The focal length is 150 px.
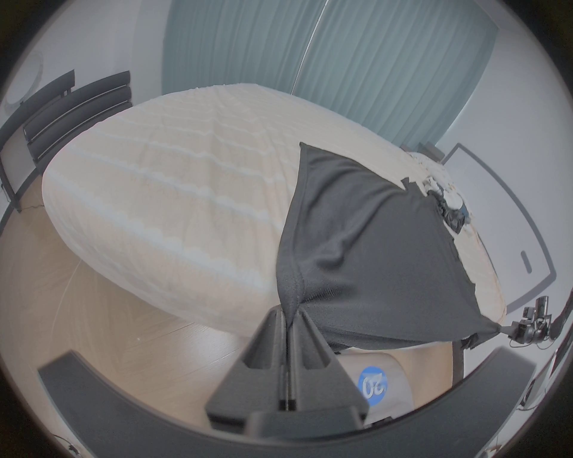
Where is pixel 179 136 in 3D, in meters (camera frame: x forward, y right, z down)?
(0.242, -0.212, -0.186)

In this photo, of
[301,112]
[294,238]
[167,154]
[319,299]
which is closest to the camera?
[319,299]

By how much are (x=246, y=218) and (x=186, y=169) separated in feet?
0.414

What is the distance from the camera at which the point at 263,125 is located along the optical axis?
36.4 cm

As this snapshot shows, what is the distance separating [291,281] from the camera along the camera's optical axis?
0.127 meters

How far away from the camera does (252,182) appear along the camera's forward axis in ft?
0.731

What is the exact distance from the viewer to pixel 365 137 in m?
0.754

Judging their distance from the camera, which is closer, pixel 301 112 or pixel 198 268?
pixel 198 268

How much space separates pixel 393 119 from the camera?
3.963ft

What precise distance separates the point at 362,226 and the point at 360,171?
193 millimetres

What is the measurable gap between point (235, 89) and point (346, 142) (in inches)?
26.28

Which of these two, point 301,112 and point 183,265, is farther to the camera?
point 301,112

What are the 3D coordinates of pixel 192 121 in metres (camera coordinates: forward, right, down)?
(0.293, -0.224, -0.261)

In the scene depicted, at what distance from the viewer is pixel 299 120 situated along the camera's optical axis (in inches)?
19.86

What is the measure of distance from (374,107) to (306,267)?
1.842 meters

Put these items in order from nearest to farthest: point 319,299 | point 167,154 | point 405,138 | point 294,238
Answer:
point 319,299 → point 294,238 → point 167,154 → point 405,138

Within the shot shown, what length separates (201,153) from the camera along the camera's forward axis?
0.226m

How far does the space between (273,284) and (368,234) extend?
16.2 centimetres

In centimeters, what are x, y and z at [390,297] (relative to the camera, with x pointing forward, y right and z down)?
(16.3, 13.2, 8.6)

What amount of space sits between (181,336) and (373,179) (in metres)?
0.721

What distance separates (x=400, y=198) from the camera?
1.124ft

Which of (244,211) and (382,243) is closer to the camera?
(244,211)

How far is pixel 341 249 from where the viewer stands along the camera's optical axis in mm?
179
